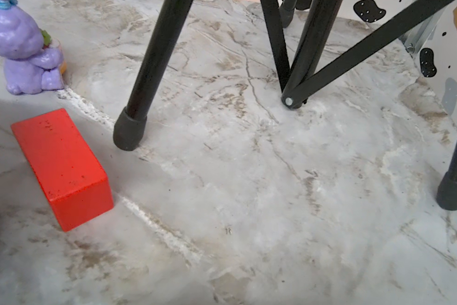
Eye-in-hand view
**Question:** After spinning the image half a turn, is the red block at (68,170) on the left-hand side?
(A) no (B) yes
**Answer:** A

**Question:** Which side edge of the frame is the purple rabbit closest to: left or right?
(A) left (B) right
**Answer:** A

